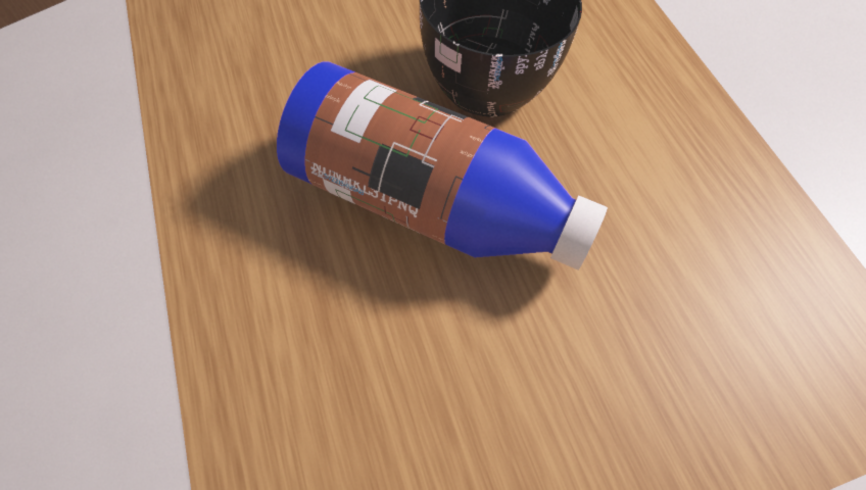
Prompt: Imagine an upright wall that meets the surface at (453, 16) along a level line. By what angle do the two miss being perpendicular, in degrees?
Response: 73

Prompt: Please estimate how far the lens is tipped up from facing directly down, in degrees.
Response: 29

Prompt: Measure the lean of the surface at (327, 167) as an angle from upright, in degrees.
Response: 20

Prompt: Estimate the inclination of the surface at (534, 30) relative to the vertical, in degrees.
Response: 19

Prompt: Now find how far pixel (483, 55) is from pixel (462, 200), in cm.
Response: 8

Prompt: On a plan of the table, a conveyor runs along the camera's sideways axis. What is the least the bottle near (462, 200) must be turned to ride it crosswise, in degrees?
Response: 67

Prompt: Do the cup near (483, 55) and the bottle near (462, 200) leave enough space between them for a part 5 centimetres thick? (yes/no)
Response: no

